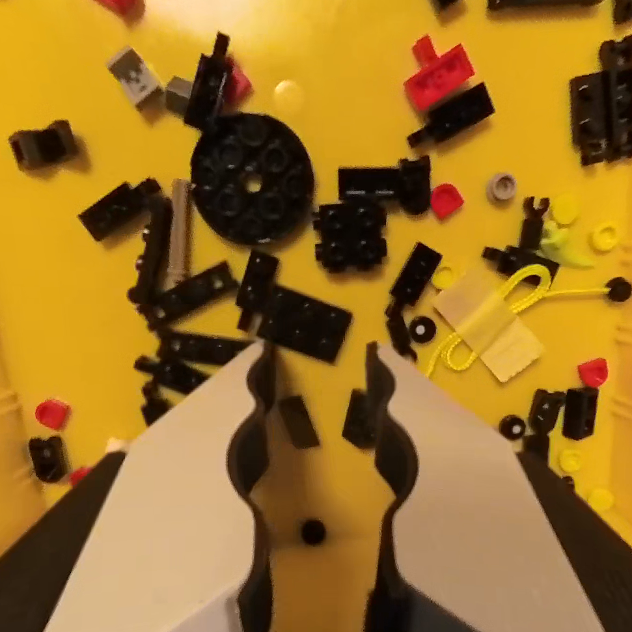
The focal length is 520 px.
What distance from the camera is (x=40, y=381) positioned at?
0.511 ft

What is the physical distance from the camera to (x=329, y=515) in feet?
0.535

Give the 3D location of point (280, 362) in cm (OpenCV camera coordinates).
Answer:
(-1.1, 1.6, 15.7)

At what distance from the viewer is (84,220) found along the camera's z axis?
0.145 m

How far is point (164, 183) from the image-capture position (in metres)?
0.149

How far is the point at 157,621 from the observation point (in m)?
0.061

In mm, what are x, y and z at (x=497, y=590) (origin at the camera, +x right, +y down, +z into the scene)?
(24, 37, 65)

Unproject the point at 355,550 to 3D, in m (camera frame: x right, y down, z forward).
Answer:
(0.013, 0.079, 0.162)

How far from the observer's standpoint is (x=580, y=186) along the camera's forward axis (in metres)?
0.152

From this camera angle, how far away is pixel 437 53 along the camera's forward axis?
0.480 feet

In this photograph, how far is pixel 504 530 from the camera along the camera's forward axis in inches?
2.93

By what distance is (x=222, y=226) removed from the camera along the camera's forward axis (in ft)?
0.484
